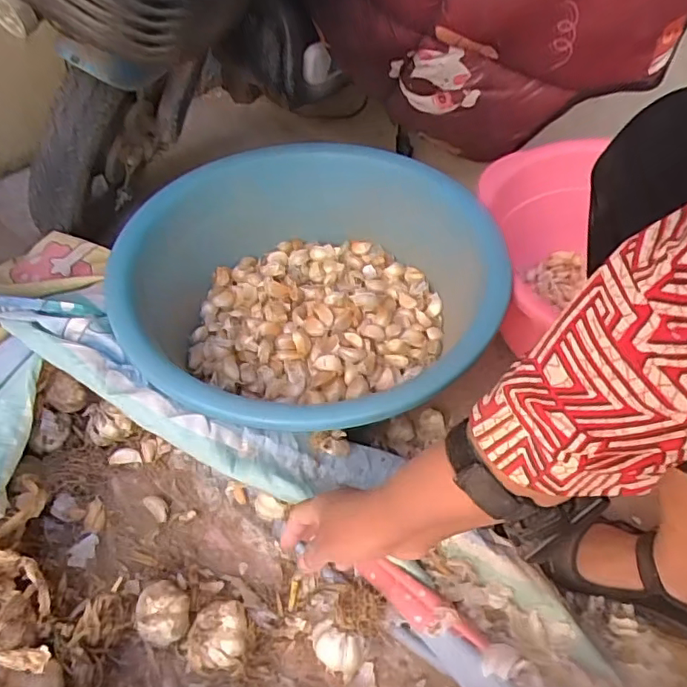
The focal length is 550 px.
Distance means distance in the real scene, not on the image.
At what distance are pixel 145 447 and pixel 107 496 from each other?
2.56 inches

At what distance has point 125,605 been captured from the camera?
1.700 feet

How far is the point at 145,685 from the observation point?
1.634ft

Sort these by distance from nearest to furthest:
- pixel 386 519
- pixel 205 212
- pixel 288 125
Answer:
pixel 386 519 < pixel 205 212 < pixel 288 125

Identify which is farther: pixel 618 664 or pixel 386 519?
pixel 618 664

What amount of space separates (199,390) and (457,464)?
265 mm

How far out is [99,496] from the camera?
59.6 cm

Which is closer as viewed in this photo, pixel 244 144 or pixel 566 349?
pixel 566 349

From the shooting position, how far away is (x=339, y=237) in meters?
0.823

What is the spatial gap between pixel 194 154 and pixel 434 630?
882 mm

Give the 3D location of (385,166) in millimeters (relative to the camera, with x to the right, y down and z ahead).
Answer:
(55, -232, 726)

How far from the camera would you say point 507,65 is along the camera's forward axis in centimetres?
69.9

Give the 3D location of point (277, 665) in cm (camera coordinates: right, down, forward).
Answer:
(-6.2, 30.1, 51.8)

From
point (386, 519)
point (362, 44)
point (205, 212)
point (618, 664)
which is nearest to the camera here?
point (386, 519)

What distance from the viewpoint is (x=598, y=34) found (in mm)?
650

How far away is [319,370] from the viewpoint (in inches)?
25.21

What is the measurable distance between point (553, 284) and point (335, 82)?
1.491ft

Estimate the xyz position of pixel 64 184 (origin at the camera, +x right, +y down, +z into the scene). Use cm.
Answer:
(-32.4, -18.5, 64.2)

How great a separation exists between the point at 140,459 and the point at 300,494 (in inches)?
8.62

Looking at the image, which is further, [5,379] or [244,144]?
[244,144]

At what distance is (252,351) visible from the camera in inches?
25.80

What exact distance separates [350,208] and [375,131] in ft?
1.266

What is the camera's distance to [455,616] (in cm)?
48.8
